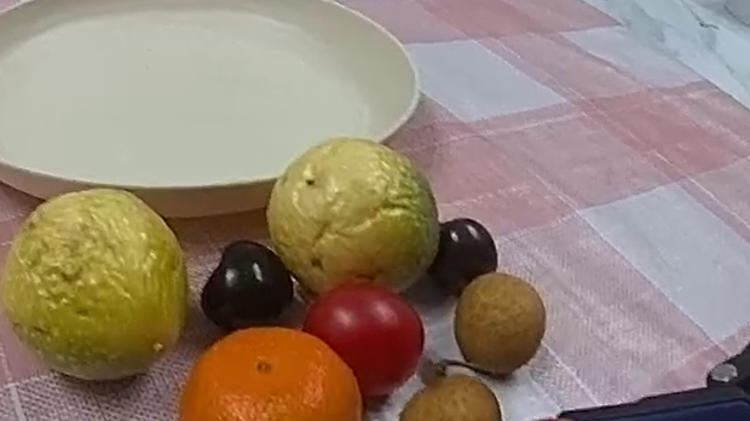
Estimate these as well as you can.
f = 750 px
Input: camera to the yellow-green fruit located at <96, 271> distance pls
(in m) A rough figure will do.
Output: 0.17
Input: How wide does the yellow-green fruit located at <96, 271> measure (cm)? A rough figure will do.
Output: 5
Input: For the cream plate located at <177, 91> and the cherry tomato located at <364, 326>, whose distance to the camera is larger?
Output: cream plate
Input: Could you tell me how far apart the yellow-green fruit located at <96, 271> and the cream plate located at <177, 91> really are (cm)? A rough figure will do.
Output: 17
